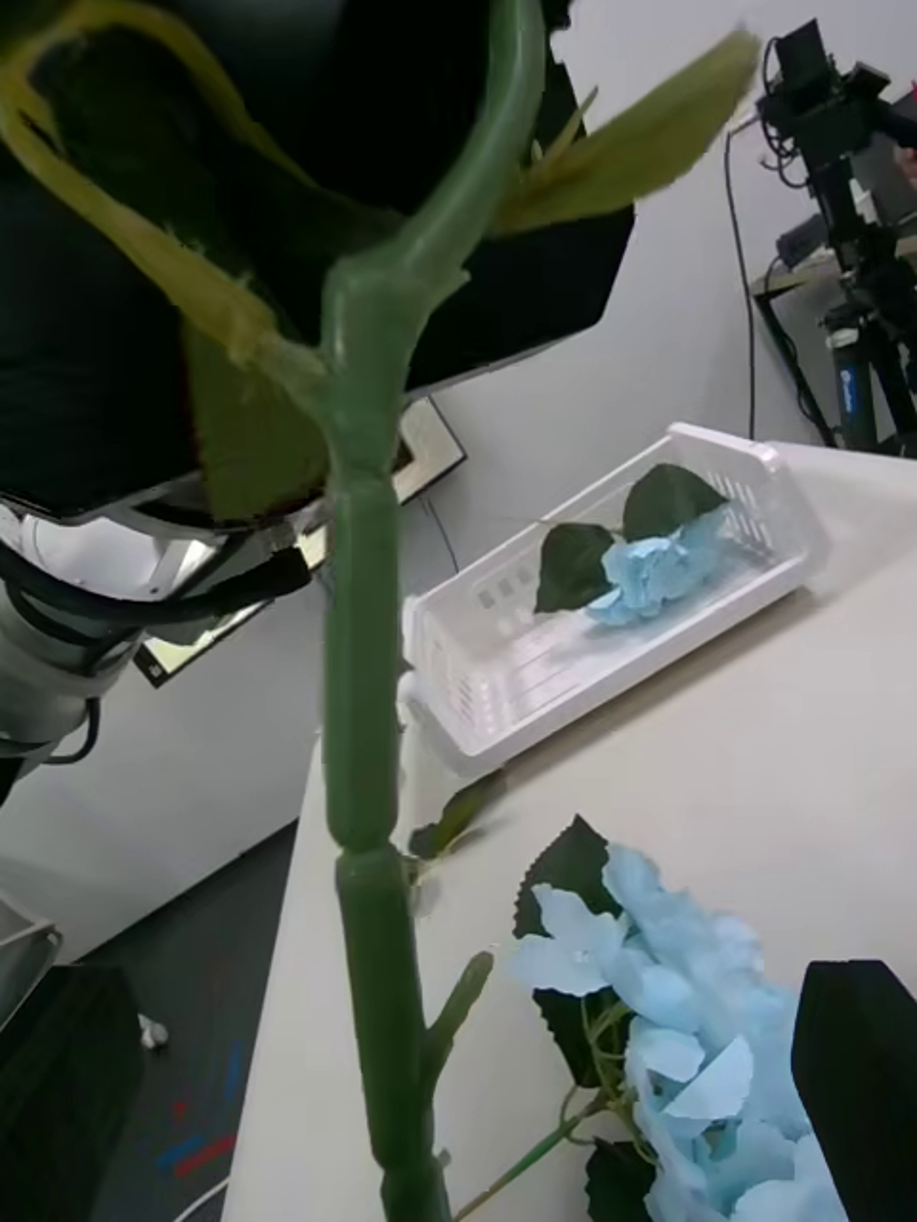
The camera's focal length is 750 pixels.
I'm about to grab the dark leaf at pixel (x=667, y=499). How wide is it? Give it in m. 0.080
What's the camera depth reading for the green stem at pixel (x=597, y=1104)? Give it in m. 0.291
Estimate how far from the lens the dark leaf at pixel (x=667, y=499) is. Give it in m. 0.702
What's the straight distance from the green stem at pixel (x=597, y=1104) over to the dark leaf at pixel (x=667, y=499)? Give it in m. 0.529
